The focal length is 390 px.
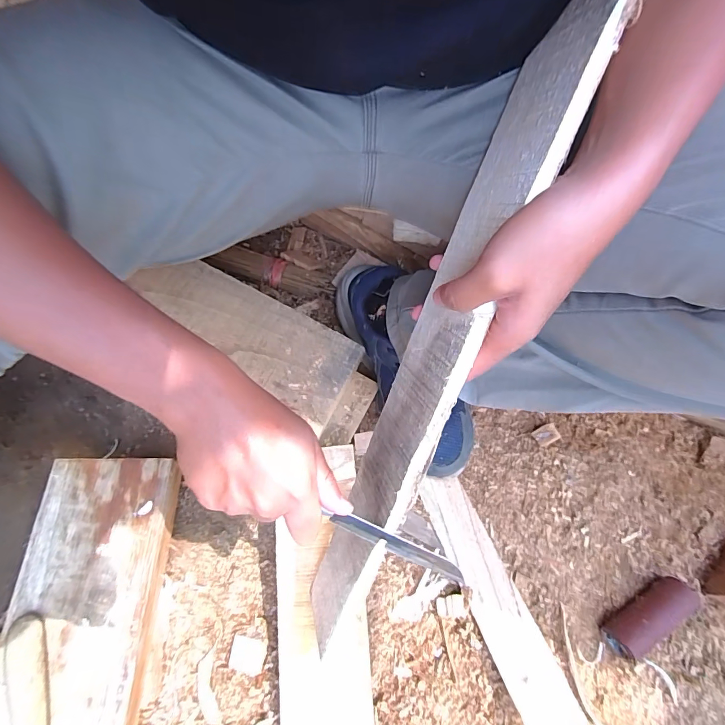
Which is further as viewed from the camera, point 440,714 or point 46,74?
point 440,714

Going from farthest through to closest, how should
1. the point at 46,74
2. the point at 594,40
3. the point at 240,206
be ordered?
the point at 240,206 → the point at 46,74 → the point at 594,40

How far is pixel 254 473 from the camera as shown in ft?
0.872

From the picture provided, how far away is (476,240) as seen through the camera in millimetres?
278

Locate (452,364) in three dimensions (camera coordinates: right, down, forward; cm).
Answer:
(6.1, 0.1, 26.8)

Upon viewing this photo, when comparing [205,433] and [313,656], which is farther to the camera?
[313,656]

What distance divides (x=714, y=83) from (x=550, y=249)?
0.372ft

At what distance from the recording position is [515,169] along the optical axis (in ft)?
0.837

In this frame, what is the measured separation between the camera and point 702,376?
241 millimetres

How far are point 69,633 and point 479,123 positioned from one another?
1.804 ft

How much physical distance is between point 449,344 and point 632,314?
0.120 metres

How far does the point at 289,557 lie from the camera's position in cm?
43.1

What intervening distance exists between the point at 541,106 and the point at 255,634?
0.552 metres

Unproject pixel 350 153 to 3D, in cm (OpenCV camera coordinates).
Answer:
(-1.0, -18.1, 34.3)

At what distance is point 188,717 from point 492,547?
37.1 centimetres

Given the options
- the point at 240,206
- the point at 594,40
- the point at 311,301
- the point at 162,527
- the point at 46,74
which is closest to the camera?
the point at 594,40

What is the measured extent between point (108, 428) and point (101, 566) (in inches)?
7.64

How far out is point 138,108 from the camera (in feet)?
0.889

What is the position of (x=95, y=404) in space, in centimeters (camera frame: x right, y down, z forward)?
(-36.1, 5.6, 53.3)

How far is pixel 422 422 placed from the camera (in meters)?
0.286

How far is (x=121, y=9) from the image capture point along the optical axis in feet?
0.840

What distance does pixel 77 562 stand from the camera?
372 millimetres

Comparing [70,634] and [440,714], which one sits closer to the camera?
[70,634]
